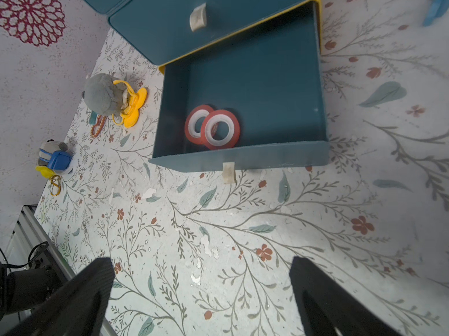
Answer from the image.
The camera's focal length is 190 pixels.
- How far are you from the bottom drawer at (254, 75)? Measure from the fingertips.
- 9 inches
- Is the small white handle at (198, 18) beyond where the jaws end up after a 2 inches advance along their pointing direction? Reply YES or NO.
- YES
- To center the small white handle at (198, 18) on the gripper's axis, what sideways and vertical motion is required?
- 0 inches to the left; 5 inches up
